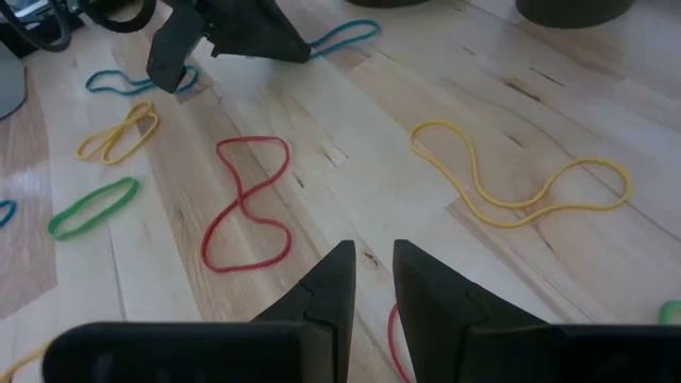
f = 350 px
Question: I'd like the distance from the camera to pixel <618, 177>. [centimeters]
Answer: Around 18.8 centimeters.

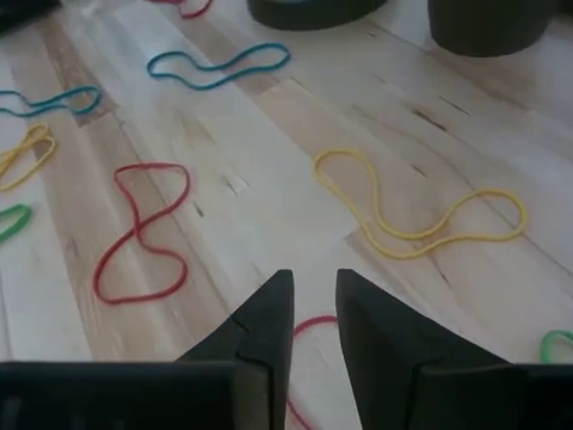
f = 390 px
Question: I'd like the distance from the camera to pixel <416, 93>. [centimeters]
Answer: Around 27.8 centimeters.

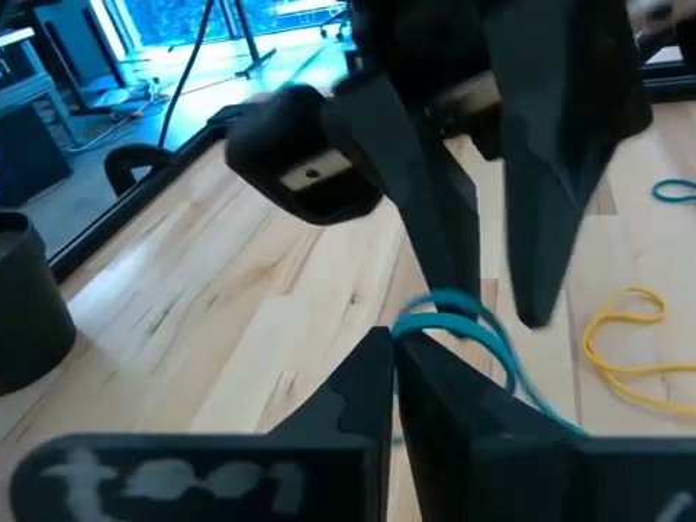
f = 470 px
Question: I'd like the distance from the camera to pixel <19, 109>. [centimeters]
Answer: Around 267.5 centimeters.

